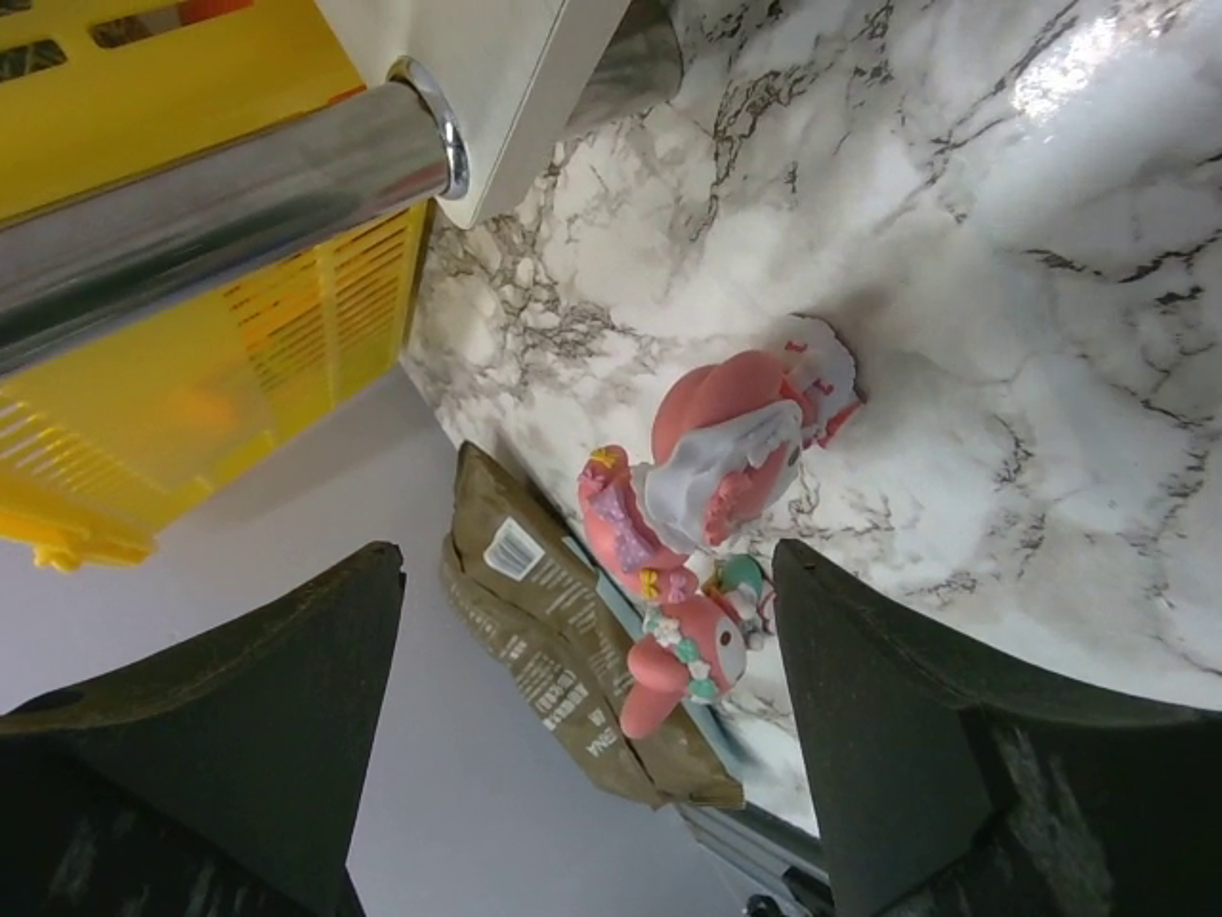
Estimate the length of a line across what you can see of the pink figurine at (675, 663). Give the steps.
Real span ≈ 3.6 cm
Edge pixels: (649, 613), (694, 700)
Apparent span = √((694 - 649)² + (700 - 613)²) = 98 px
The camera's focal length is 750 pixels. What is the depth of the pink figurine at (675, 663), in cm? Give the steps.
Depth = focal length · real span / apparent span = 750 · 3.6 / 98 = 27.6 cm
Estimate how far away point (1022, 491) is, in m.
0.174
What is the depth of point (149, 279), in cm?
14.0
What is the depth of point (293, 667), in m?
0.098
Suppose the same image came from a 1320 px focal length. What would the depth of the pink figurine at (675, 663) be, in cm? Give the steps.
Depth = focal length · real span / apparent span = 1320 · 3.6 / 98 = 48.5 cm
